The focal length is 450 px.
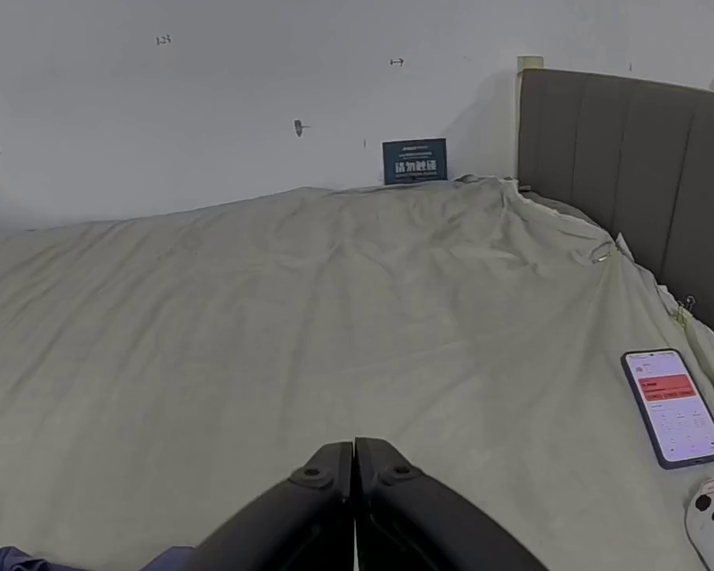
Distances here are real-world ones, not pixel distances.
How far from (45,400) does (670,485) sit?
2.269ft

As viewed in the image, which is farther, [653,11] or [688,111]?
[653,11]

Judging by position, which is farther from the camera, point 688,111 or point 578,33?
point 578,33

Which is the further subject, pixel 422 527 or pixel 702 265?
pixel 702 265

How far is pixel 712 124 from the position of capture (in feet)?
1.343

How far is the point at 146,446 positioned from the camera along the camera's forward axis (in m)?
0.416

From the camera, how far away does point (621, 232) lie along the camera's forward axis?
0.653 m

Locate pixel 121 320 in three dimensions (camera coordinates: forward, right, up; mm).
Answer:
(627, -362, -59)

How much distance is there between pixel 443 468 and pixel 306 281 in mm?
394

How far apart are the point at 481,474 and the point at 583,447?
10.3cm

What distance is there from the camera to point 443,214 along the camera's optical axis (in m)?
0.897

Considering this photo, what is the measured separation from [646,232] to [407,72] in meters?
0.749

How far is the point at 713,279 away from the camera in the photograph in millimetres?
443

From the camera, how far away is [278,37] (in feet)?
3.290

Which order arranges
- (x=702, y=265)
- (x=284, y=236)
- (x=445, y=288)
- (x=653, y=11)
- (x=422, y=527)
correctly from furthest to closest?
(x=653, y=11)
(x=284, y=236)
(x=445, y=288)
(x=702, y=265)
(x=422, y=527)

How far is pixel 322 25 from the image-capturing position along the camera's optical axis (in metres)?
0.997

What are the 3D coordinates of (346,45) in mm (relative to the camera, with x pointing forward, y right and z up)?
(1028, -27, 608)

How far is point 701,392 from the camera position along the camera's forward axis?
38.8 centimetres

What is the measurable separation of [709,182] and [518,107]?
701mm

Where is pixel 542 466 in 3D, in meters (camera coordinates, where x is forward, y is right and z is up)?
(0.365, 0.167, -0.168)

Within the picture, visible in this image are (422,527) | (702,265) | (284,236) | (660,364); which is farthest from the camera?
(284,236)

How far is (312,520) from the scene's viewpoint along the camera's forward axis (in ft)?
0.248

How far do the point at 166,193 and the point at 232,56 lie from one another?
420 millimetres
